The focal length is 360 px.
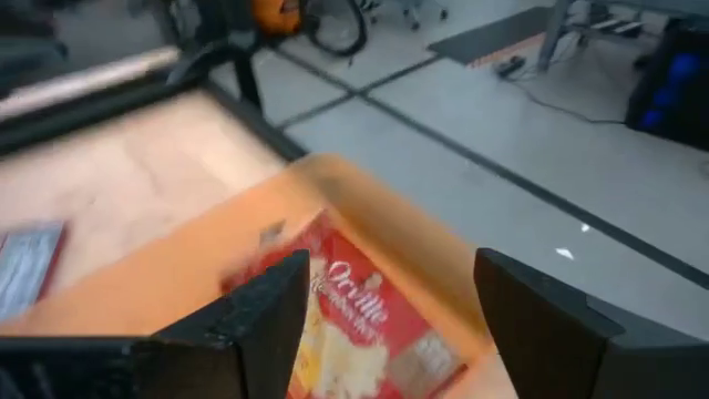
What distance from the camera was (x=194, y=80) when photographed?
49.1cm

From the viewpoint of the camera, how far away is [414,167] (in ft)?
5.55

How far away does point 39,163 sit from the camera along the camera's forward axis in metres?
0.39

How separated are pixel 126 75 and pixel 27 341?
580 millimetres

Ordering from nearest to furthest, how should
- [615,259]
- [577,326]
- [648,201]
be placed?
1. [577,326]
2. [615,259]
3. [648,201]

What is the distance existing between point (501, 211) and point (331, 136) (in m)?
0.92

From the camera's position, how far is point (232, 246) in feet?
0.82

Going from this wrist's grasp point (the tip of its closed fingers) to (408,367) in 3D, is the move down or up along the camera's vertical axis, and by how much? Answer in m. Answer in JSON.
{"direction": "down", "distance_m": 0.080}

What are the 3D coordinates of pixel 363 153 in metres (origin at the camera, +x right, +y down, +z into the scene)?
(0.037, -0.240, 1.778)

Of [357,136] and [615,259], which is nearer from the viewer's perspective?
[615,259]

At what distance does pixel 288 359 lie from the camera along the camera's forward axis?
8.5 centimetres

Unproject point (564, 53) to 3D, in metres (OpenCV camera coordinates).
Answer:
(1.455, -1.035, 2.477)

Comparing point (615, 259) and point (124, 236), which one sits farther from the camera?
point (615, 259)

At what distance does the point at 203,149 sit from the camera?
15.80 inches

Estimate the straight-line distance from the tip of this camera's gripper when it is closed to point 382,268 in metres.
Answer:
0.16

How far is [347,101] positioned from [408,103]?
0.36m

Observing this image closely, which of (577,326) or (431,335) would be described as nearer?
(577,326)

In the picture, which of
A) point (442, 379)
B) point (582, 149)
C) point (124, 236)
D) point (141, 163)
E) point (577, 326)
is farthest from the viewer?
point (582, 149)

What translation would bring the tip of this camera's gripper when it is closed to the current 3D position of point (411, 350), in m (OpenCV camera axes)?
(0.023, 0.073, 0.109)

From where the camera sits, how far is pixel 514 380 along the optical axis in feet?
0.28

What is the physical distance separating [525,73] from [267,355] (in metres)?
2.66

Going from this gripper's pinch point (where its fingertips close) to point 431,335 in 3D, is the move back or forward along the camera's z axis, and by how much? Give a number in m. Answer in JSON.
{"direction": "forward", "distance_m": 0.115}

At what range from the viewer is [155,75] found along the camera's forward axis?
0.49 meters

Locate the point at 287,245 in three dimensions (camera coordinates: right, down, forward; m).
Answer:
(-0.052, 0.033, 0.268)

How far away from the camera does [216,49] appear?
49.6 centimetres

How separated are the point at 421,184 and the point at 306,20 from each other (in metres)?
1.90

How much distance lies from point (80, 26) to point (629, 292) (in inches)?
165.10
